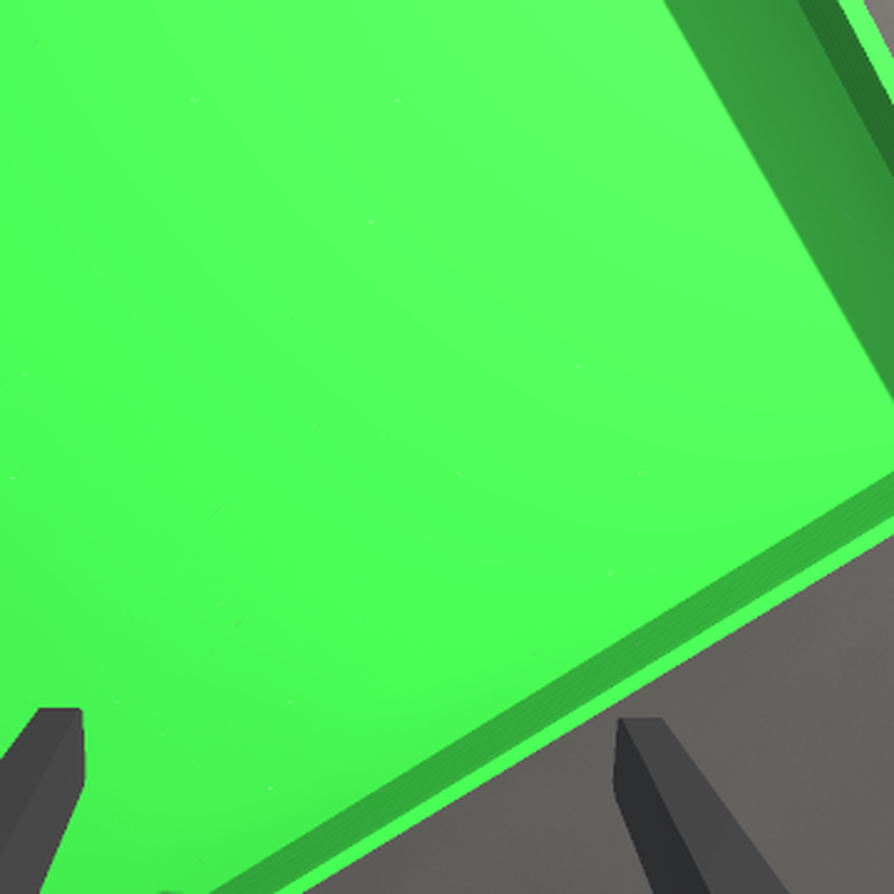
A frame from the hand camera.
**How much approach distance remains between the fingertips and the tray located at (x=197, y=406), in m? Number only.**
0.056

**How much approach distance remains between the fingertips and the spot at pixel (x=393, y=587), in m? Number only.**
0.058

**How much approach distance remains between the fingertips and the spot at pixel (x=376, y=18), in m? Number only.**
0.056

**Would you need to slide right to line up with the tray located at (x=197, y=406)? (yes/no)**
No.

